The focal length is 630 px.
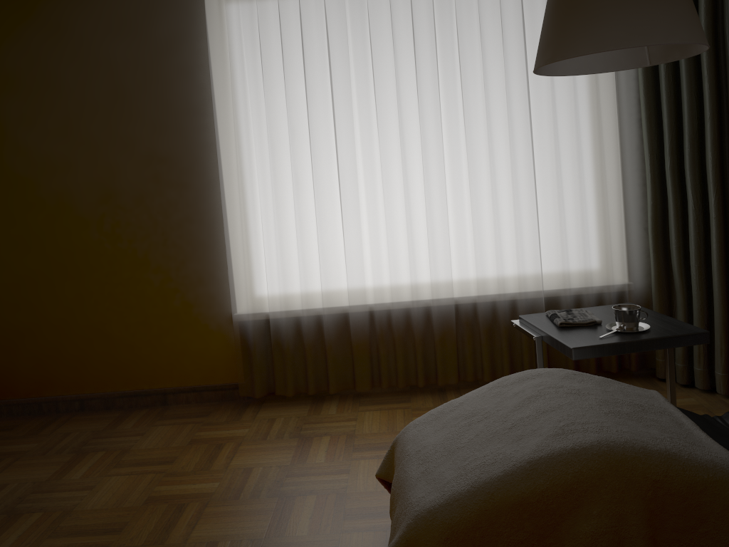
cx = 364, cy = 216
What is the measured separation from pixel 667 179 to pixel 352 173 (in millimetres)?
1516

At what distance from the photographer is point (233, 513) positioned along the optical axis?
225cm

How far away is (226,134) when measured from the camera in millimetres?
3241

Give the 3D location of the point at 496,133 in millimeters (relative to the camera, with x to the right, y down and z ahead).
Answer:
(670, -422, 3188)

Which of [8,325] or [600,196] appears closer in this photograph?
[600,196]

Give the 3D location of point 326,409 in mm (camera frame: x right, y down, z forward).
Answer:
(-192, 971, 3177)

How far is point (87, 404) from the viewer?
136 inches

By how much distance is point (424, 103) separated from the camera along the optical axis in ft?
10.4

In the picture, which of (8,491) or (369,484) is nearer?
(369,484)

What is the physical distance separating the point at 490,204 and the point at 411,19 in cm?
102

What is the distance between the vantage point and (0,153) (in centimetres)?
338

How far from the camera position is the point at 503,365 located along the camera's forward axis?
325 cm

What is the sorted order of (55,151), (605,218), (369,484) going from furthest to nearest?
(55,151) → (605,218) → (369,484)

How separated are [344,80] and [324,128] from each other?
26cm

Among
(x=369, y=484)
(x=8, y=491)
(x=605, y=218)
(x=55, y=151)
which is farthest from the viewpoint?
(x=55, y=151)

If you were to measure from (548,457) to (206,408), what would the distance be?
2337 millimetres

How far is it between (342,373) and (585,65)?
6.69ft

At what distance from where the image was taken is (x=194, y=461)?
8.89ft

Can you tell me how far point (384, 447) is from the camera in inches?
105

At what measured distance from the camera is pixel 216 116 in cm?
324

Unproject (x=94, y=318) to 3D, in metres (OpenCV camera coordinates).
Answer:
(-1.47, 0.55, 3.43)

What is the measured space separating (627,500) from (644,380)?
1.98 m

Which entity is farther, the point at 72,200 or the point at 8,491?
the point at 72,200
